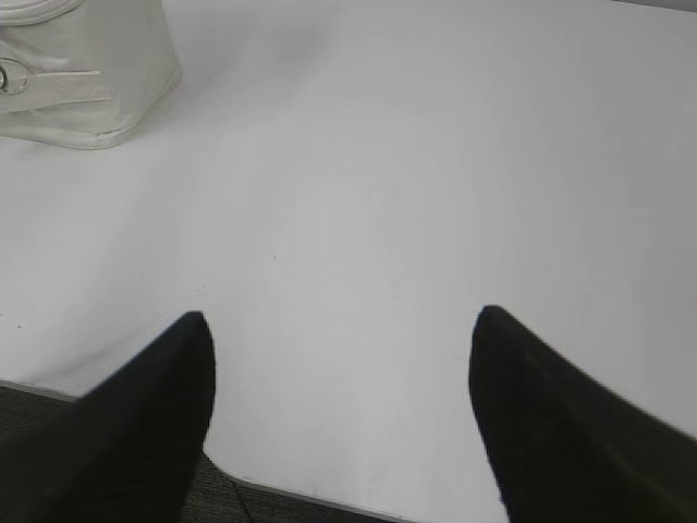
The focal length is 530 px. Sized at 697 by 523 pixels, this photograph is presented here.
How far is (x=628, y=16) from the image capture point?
554mm

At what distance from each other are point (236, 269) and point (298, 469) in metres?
0.14

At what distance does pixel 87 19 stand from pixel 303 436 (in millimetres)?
298

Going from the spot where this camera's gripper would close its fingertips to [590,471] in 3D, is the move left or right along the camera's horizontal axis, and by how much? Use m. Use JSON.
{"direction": "right", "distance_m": 0.032}

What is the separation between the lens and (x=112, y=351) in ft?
1.08

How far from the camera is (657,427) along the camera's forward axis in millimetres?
74

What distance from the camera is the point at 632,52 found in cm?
51.7

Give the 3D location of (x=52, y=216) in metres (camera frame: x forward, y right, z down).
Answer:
(0.396, -0.219, -0.019)

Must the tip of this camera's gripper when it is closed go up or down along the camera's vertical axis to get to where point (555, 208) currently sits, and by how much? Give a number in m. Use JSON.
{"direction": "up", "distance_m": 0.050}

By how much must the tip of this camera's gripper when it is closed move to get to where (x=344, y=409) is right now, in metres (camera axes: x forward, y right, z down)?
(0.187, -0.002, 0.071)

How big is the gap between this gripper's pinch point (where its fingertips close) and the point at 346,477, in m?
0.19

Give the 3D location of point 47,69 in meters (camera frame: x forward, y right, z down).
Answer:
(0.377, -0.213, -0.121)

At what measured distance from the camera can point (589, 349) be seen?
332 mm

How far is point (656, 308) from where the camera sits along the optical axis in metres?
0.35

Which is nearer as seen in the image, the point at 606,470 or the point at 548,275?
the point at 606,470

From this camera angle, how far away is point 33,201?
0.40 m

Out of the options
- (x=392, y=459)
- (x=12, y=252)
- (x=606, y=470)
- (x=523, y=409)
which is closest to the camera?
(x=606, y=470)

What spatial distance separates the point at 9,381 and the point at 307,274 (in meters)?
0.19

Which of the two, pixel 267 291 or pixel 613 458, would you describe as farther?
pixel 267 291

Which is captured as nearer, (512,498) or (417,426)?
(512,498)

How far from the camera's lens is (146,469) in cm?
8.3

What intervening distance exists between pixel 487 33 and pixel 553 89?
0.10 m

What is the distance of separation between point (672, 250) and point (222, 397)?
31.9 centimetres

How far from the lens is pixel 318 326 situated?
0.34m

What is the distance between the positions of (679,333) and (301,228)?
0.842 feet

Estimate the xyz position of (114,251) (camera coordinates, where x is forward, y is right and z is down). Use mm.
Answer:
(376, -165, 7)

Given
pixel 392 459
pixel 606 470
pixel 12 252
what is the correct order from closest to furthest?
pixel 606 470 < pixel 392 459 < pixel 12 252
